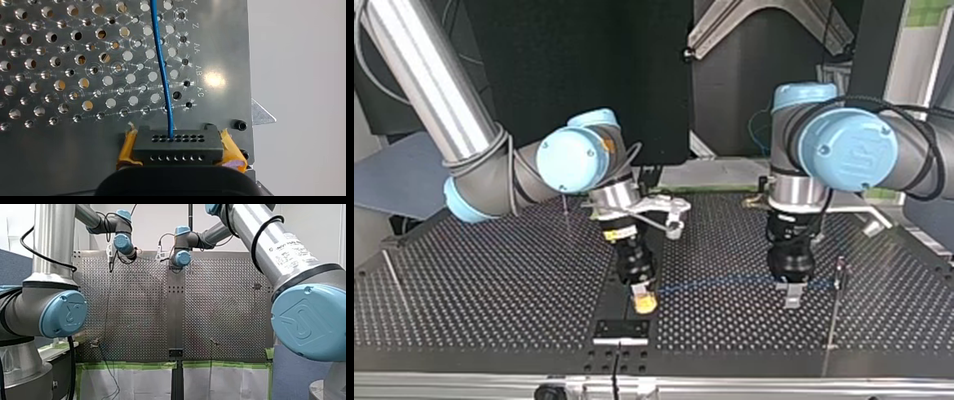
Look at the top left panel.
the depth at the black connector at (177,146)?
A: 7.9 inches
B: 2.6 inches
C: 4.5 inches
C: 4.5 inches

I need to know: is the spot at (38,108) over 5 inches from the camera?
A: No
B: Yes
B: Yes

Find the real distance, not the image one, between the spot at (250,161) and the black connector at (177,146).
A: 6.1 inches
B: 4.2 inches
A: 6.1 inches

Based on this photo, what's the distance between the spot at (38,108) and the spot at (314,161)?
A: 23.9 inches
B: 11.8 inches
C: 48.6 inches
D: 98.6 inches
B: 11.8 inches

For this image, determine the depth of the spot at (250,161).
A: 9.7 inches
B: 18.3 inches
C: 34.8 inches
A: 9.7 inches

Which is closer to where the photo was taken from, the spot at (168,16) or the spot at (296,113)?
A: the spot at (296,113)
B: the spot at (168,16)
B: the spot at (168,16)

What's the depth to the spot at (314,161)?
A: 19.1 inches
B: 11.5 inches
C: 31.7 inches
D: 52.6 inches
B: 11.5 inches

